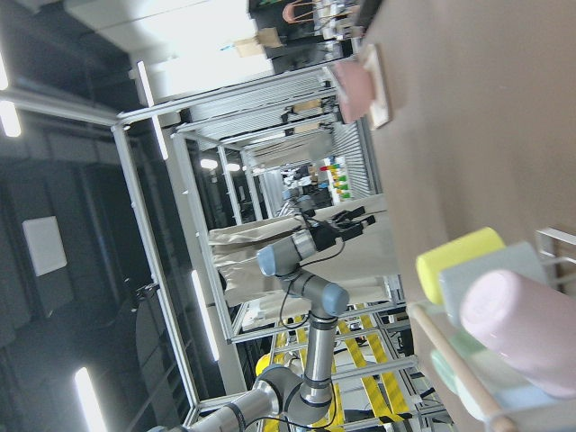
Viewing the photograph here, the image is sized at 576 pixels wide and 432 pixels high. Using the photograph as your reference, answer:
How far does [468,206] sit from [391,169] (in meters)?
0.623

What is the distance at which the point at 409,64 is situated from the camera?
2.894 ft

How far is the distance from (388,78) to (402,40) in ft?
0.692

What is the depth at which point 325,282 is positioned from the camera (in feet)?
3.404

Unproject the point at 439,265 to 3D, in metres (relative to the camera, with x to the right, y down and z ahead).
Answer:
(0.160, 0.054, 0.443)

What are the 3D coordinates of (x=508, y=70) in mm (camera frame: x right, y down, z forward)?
(262, -172, 495)

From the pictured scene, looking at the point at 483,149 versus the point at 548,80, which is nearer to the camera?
the point at 548,80

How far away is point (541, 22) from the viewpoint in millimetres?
411

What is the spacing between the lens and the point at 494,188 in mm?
607

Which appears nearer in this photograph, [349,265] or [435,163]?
[435,163]

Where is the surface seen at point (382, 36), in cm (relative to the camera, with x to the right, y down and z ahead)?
(23.8, -45.2, 105.5)

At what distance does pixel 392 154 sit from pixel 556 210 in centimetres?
81.3

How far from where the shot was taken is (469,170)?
2.250 feet

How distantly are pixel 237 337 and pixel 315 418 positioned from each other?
1.265 m

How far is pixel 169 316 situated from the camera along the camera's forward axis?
1.620m

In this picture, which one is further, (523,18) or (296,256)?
(296,256)

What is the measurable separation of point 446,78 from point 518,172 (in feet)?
0.800

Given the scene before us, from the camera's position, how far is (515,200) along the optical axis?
21.76 inches

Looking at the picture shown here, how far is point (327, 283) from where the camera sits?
1025 millimetres

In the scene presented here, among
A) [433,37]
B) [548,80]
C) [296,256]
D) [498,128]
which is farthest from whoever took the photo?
[296,256]

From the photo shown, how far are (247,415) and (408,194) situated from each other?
0.721 metres

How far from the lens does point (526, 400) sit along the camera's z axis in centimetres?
31.5

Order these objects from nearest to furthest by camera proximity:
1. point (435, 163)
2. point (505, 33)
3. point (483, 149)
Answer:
point (505, 33) → point (483, 149) → point (435, 163)
